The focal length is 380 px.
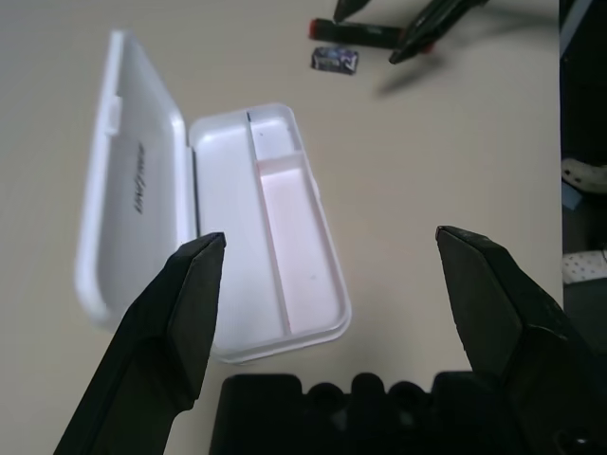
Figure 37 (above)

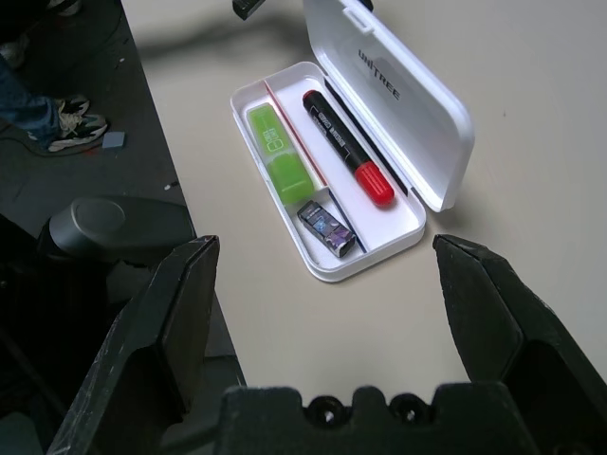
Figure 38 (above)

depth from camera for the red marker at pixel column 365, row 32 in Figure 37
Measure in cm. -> 36.6
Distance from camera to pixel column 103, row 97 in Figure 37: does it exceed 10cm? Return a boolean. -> true
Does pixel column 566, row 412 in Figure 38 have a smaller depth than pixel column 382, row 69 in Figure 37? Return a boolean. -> true
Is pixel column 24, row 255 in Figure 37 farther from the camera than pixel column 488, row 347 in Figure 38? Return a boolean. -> true
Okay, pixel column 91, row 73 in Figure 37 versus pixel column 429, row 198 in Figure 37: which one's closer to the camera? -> pixel column 429, row 198 in Figure 37
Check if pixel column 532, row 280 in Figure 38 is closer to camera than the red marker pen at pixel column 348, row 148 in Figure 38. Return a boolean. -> true
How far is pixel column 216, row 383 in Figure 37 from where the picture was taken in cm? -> 20.4
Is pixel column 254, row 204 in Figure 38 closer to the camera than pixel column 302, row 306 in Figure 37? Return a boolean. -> false
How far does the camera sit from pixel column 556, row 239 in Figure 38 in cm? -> 23.7
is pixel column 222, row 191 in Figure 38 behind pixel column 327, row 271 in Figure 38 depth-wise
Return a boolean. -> true
